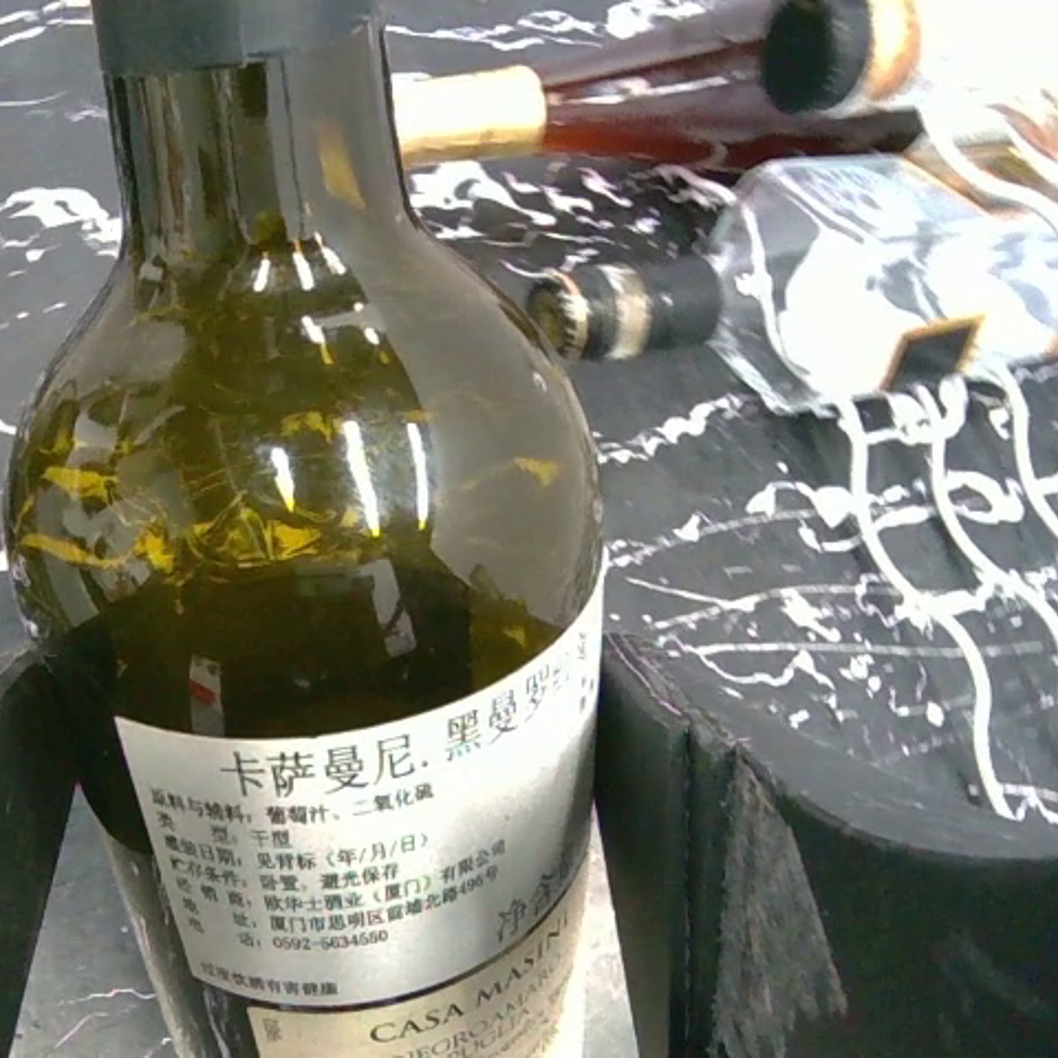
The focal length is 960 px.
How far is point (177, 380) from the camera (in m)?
0.093
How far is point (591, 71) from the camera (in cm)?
34.0
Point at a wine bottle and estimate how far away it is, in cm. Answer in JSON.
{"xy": [309, 508], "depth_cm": 8.9}
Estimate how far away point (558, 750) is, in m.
0.108
